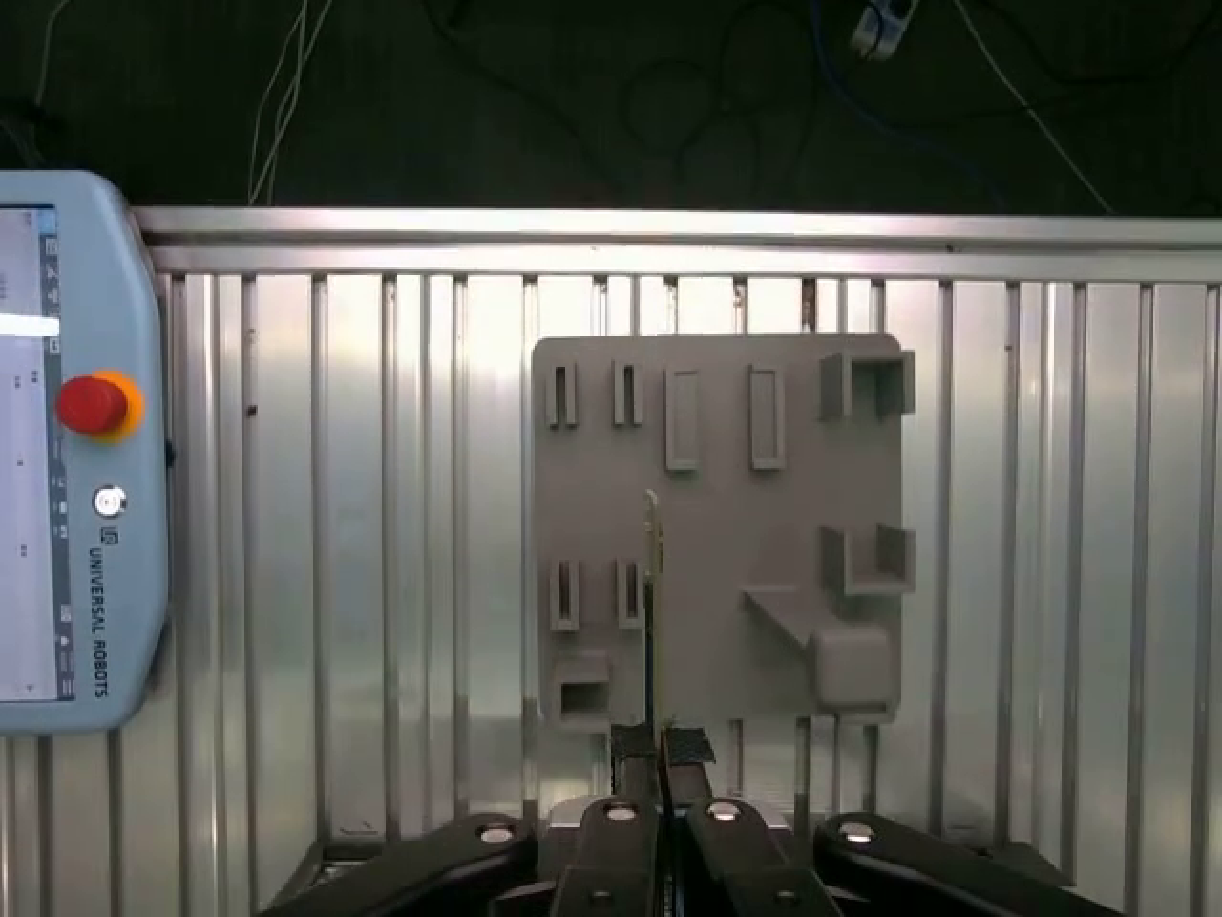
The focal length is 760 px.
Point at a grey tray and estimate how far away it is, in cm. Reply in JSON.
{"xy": [764, 554], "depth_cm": 42.8}
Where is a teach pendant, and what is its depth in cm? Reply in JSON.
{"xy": [67, 459], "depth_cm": 39.2}
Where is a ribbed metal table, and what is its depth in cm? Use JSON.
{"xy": [380, 574], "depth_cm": 43.1}
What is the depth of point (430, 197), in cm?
123.8
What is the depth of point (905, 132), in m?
1.253
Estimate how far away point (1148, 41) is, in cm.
126.3
